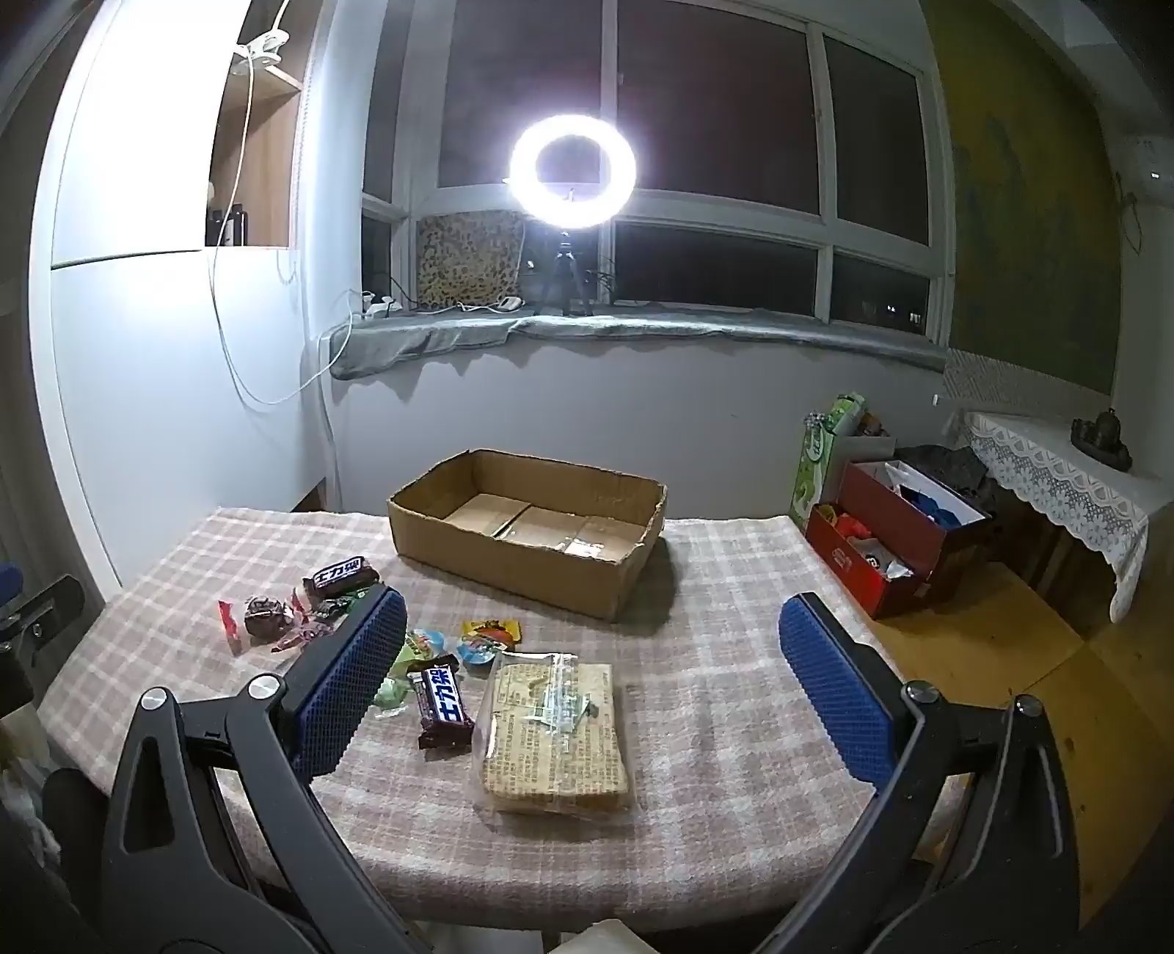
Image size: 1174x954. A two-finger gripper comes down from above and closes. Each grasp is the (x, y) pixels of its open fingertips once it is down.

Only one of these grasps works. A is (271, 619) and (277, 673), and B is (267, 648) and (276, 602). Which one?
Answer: B

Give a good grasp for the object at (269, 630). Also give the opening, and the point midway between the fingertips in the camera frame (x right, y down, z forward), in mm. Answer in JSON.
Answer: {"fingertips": [[267, 651], [280, 600]], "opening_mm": 74, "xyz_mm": [-284, 144, 316]}

